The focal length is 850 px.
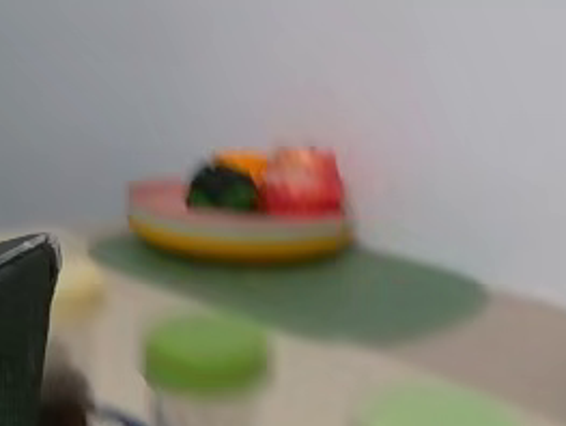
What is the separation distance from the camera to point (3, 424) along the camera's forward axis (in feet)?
0.266

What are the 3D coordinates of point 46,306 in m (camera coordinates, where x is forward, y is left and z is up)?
(0.098, 0.027, -0.011)

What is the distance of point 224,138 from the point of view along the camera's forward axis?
83.8 centimetres

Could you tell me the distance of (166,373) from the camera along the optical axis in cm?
20.4

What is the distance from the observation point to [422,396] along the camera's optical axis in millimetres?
184

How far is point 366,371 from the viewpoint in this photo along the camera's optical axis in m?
0.492

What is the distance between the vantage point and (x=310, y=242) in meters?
0.704

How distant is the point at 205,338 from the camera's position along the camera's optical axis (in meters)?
0.212

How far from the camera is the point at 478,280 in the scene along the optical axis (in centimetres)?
67.9

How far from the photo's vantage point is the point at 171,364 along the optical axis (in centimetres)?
20.4
